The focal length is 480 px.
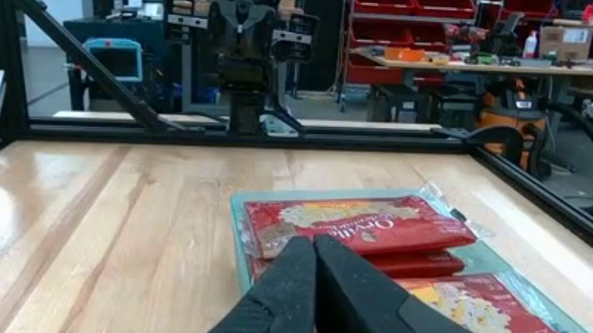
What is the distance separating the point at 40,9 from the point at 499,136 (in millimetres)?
722

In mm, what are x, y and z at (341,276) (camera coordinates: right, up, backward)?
(8, -19, -83)

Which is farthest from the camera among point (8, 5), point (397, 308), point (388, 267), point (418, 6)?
point (418, 6)

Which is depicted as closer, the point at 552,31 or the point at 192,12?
the point at 192,12

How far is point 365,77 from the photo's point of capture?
376.8 cm

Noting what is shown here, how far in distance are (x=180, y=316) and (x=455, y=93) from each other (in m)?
3.125

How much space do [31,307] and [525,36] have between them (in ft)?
13.514

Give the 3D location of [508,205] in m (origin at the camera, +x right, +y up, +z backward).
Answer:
(0.261, -0.049, -0.610)

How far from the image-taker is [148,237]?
1.530 ft

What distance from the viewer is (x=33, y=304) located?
0.357m

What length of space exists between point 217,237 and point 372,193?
160 millimetres

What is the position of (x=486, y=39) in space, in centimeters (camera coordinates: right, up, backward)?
(138.0, 93.3, -360.6)

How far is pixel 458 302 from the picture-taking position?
0.957 feet

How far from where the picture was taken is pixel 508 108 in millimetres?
3265

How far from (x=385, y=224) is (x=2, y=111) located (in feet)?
2.023

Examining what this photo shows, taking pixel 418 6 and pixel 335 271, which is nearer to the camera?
pixel 335 271

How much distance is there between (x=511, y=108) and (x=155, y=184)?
3133 millimetres

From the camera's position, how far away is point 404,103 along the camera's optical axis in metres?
3.139

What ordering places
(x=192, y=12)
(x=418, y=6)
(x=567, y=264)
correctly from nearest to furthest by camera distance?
(x=567, y=264)
(x=192, y=12)
(x=418, y=6)

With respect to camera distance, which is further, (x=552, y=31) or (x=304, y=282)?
(x=552, y=31)

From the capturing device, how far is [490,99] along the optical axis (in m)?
3.347

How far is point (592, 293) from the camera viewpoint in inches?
17.24

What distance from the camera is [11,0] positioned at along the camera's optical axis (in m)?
0.642
